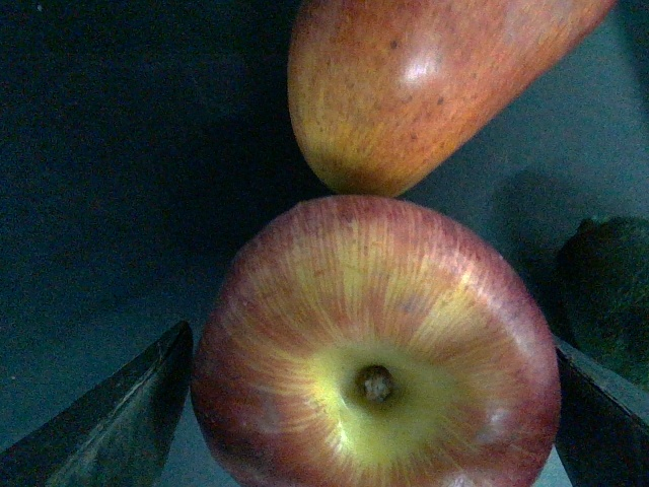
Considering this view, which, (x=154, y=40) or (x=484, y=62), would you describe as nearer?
(x=484, y=62)

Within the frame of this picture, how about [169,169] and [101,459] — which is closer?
[101,459]

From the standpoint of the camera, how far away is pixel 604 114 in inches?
5.68

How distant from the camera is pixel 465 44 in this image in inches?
3.27

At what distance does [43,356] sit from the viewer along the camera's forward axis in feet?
0.44

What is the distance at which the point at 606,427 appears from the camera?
0.07m

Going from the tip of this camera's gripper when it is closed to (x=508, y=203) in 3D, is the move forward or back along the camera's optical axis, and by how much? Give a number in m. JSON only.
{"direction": "forward", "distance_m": 0.042}

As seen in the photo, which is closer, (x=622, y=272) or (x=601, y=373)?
(x=601, y=373)

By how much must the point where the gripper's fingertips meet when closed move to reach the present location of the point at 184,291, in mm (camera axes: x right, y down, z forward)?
(-55, -8, 36)

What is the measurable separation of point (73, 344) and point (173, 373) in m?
0.07

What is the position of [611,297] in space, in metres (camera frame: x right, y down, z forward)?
(0.078, 0.013, 0.108)

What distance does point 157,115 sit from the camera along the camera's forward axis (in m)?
0.14

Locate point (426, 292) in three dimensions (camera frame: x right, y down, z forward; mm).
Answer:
(17, 7, 67)

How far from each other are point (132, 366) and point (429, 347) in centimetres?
5.8

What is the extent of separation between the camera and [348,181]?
0.10 meters

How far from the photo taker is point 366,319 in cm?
6.8

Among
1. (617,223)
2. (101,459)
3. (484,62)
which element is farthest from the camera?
(617,223)

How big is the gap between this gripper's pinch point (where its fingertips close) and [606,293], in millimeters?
71

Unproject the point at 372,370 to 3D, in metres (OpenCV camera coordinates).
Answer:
(0.009, 0.022, 0.074)

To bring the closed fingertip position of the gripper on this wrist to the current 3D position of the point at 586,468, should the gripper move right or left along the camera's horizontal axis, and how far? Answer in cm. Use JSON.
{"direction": "right", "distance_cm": 4.4}

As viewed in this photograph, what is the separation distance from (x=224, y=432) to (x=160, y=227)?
85 millimetres

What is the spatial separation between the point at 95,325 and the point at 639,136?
20.3 cm

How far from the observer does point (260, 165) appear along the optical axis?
0.14 m

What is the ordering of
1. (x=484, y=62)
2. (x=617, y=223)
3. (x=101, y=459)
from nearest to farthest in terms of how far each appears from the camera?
(x=101, y=459) < (x=484, y=62) < (x=617, y=223)

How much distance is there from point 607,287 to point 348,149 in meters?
0.08

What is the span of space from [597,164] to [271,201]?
11.8cm

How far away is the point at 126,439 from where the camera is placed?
7.0cm
